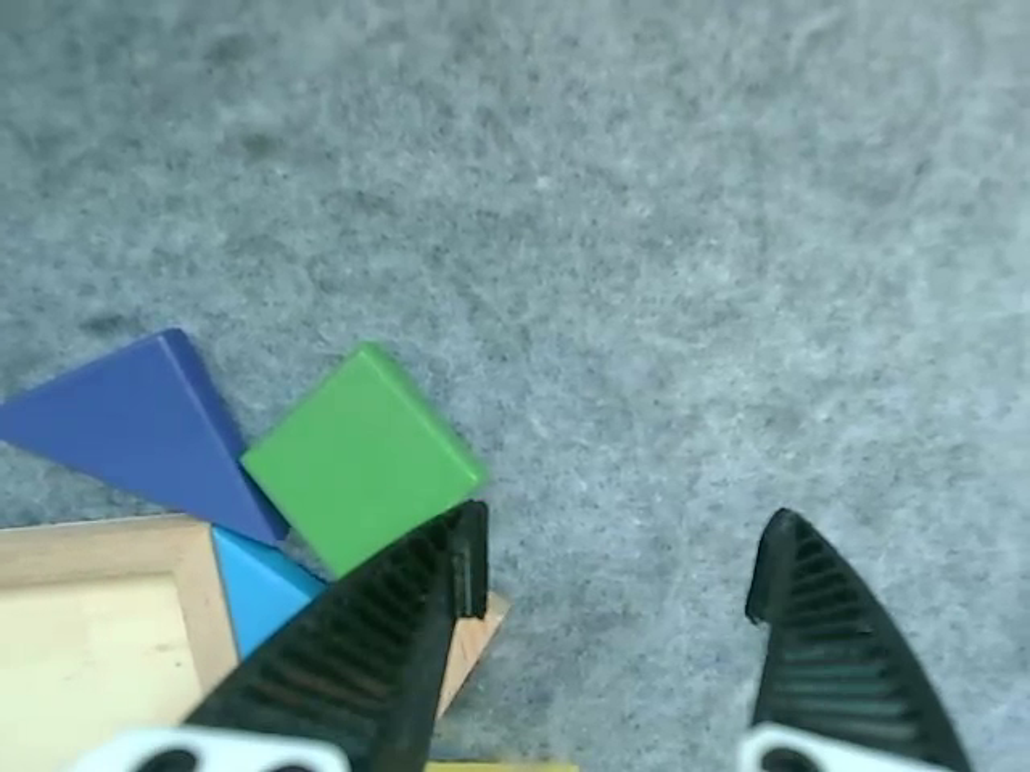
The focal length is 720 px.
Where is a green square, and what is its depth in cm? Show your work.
Pixel: (362, 459)
Endpoints: (290, 522), (430, 409)
Size in the image = √((430 − 290)² + (522 − 409)²) = 180 px
True size ≈ 3.5 cm
Depth = focal length × true size / size in the image = 720 × 3.5 / 180 = 14.0 cm
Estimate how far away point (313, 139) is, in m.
0.137
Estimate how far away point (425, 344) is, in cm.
14.4
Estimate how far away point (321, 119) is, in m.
0.137
